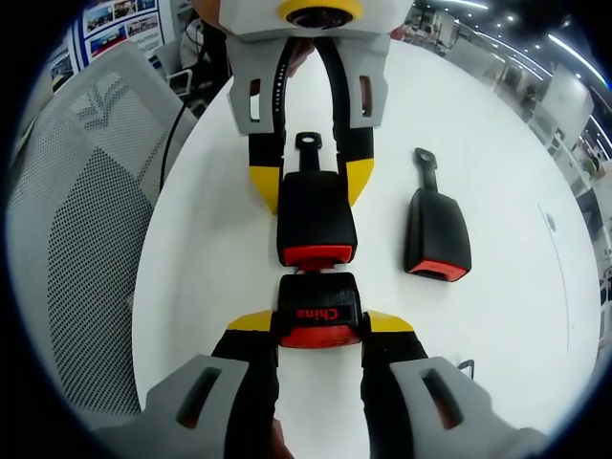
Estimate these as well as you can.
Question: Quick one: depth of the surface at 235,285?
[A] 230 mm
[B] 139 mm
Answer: B

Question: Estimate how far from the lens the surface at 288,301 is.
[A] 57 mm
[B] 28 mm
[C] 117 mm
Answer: C

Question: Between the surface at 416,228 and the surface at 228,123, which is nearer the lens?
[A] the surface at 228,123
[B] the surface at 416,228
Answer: B

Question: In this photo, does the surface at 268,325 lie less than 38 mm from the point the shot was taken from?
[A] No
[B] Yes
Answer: A

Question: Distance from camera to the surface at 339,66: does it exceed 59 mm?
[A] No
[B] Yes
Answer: B

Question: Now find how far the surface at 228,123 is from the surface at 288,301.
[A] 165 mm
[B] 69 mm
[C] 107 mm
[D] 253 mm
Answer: D

